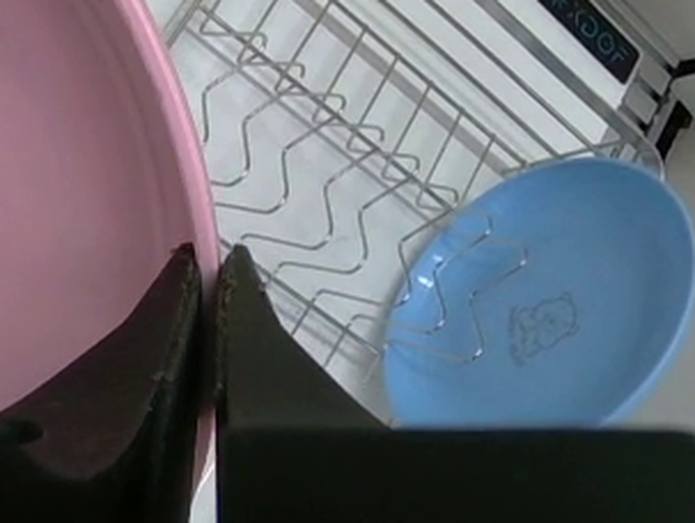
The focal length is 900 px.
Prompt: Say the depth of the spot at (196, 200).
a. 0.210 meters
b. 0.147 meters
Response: b.

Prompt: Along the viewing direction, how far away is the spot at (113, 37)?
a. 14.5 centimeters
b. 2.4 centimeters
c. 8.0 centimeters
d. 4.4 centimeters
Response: a.

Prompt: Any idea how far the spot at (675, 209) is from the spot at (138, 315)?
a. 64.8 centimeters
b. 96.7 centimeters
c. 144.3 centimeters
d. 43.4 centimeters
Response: d.

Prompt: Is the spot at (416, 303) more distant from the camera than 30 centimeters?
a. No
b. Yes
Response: b.

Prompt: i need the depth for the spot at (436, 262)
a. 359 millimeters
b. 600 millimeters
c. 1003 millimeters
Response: b.

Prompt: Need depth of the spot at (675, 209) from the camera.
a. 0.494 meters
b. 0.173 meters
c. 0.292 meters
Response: a.

